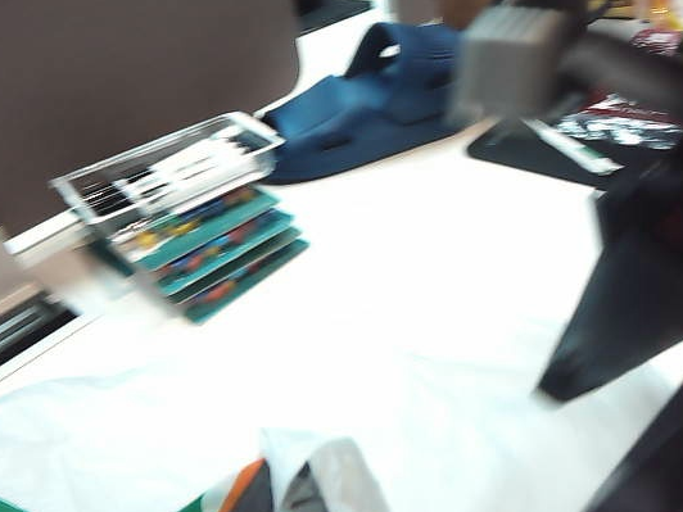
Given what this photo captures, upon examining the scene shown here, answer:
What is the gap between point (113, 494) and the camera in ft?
1.122

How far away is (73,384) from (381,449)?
0.747ft

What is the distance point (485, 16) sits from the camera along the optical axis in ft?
0.502

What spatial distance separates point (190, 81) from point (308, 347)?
0.358 meters

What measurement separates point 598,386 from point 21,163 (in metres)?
0.510

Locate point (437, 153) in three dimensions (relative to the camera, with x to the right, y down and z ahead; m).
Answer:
(0.102, -0.110, 0.621)

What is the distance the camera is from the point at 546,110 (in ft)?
0.495

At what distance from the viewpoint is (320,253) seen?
505 millimetres

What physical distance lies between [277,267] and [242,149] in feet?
0.374

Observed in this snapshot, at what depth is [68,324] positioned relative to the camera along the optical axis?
0.473 m

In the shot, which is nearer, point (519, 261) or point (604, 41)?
point (604, 41)

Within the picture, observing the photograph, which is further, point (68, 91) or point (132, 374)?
point (68, 91)

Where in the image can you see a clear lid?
[206,171]

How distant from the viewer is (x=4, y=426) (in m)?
0.396

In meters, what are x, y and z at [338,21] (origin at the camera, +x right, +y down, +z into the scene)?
(-0.006, -0.433, 1.066)

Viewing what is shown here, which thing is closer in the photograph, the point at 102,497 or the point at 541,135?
the point at 102,497

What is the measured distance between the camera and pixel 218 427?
0.372 m

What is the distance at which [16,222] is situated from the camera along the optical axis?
21.34 inches
